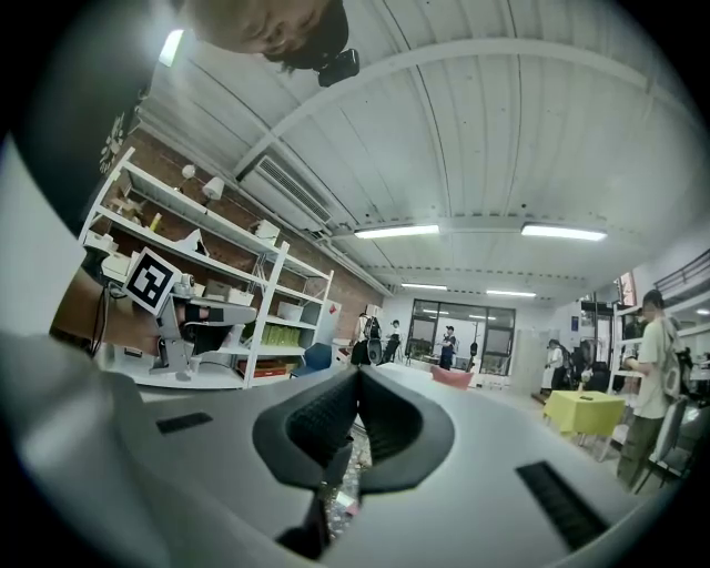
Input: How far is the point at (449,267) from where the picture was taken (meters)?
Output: 3.524 meters
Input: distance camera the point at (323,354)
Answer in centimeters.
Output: 221.9 centimeters
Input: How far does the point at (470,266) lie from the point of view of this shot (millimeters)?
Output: 3209 millimeters
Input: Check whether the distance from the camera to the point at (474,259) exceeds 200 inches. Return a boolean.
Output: False
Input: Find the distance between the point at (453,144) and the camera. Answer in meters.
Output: 1.133 meters
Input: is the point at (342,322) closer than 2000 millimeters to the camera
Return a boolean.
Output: False
